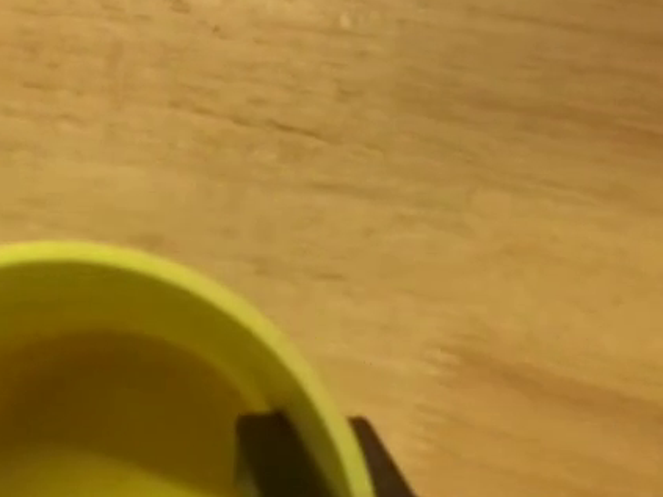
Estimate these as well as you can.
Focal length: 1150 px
Question: distance camera the spot at x=513, y=228
Answer: 242 mm

Question: Between the spot at x=21, y=356 and the spot at x=563, y=118, what's the distance?
Answer: 117 mm

Question: From this vantage point, how far off is the spot at x=273, y=76?
Answer: 247 mm

Question: The spot at x=234, y=118 vs the spot at x=21, y=356: is the first one nearer the camera? Return a boolean.
Answer: false

Question: i need the depth for the spot at x=413, y=242
Answer: 243 mm

Question: How far is the spot at x=563, y=118 from where the picture was taken?
Answer: 243 mm

Question: Camera distance of the spot at x=317, y=148?
Answer: 245 mm

